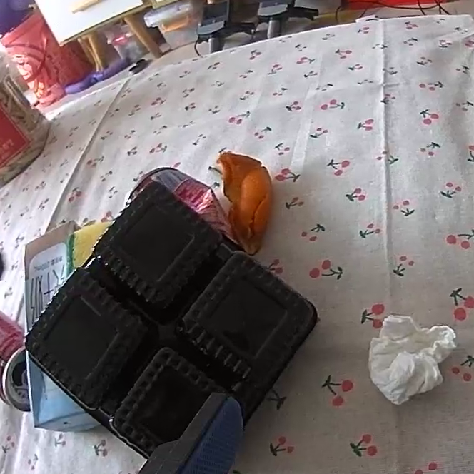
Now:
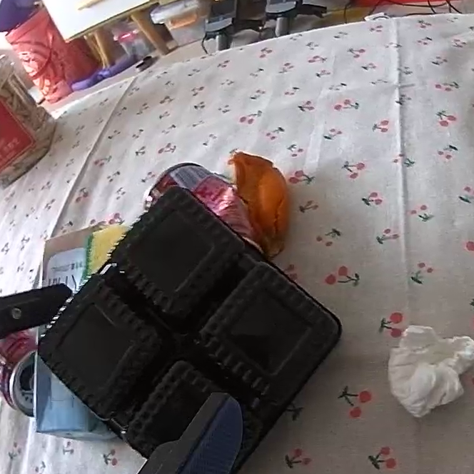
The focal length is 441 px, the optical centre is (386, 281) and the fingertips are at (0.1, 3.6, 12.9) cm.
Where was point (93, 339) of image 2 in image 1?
[79, 330]
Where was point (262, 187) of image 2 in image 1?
[246, 186]
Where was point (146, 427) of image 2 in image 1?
[132, 414]
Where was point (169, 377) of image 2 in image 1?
[153, 364]
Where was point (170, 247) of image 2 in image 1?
[150, 240]
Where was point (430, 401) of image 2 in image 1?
[409, 389]
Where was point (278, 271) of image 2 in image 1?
[256, 260]
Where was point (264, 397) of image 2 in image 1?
[245, 380]
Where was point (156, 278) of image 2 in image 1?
[139, 268]
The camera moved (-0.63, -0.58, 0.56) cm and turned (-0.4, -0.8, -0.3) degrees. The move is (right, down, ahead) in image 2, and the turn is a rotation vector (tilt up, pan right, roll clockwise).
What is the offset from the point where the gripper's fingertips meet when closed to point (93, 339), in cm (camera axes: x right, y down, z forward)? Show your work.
Same point in image 1: (79, 330)
Lens distortion: too large to triangulate
Depth ~ 15.2 cm
Right of the camera ~ -12.1 cm
Down from the camera ~ 2.4 cm
Offset = (right, down, depth) - fingertips = (-12.1, 2.4, 15.2) - (0.1, 3.6, 12.9) = (-12.2, -1.2, 2.3) cm
If I closed now, would that point be between the fingertips? no
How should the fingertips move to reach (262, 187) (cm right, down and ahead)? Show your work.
Same point in image 1: (246, 186)
Lens distortion: small
Corrected for the turn = (246, 186) rotated by (0.4, 0.8, 0.3) degrees = (253, 182)
Disparity in x = 253 - 262 = -9 px, too small to triangulate
Depth ~ 26.0 cm
Right of the camera ~ -7.7 cm
Down from the camera ~ -5.8 cm
Offset = (right, down, depth) - fingertips = (-7.7, -5.8, 26.0) - (0.1, 3.6, 12.9) = (-7.8, -9.4, 13.1) cm
If I closed now, would that point be between the fingertips? no
